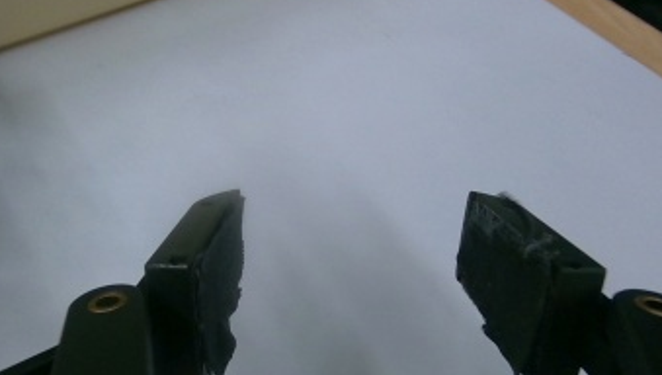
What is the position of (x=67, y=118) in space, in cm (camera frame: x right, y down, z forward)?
(-14.4, -3.8, 22.5)

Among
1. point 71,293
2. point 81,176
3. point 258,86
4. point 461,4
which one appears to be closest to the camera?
point 71,293

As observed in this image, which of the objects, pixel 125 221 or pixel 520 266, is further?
pixel 125 221

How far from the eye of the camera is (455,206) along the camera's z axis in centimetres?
23.5

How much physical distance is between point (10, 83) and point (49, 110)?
0.105 ft

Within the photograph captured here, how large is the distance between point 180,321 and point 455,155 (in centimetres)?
21.4

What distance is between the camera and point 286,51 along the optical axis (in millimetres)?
280

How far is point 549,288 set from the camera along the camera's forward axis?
7.1 centimetres

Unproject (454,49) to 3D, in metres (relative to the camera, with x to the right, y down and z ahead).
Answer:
(0.086, -0.097, 0.308)

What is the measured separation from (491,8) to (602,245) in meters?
0.202

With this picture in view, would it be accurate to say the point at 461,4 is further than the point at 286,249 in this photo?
Yes

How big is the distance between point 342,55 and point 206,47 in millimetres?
89

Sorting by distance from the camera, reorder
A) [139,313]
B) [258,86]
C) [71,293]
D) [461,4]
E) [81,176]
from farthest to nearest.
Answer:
[461,4]
[258,86]
[81,176]
[71,293]
[139,313]

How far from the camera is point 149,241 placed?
196 millimetres

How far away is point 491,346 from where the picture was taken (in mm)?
196

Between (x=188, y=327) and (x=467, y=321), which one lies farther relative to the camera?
(x=467, y=321)

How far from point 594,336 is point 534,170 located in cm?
20.5

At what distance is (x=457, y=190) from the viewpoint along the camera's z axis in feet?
0.791

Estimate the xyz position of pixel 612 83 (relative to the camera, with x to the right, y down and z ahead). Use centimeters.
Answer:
(20.1, -7.4, 31.5)

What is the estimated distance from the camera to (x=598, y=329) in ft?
0.231

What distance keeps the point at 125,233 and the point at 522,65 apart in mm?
281

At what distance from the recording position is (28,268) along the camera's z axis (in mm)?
180

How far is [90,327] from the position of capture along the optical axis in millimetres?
59
